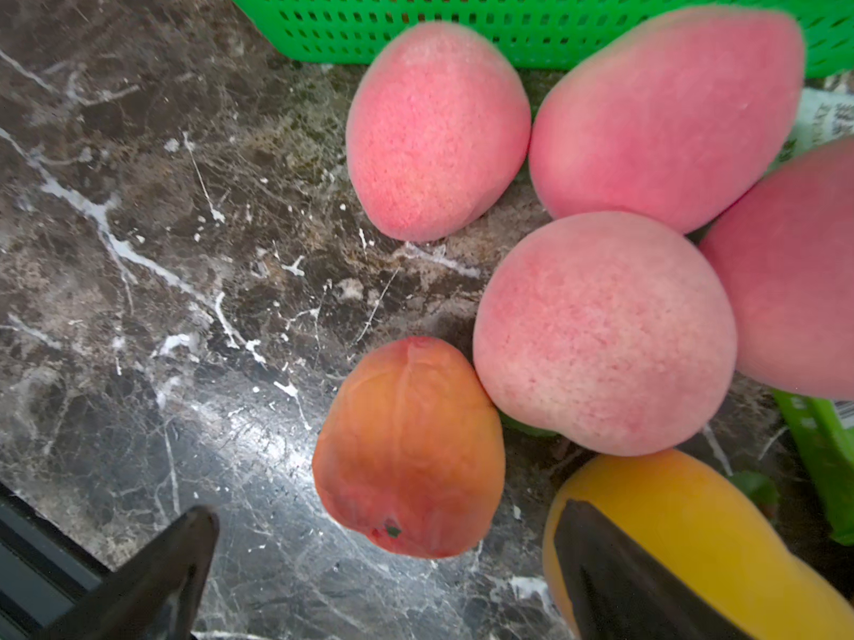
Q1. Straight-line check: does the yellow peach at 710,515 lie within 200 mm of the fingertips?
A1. Yes

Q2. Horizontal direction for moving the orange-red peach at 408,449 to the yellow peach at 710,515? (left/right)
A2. Right

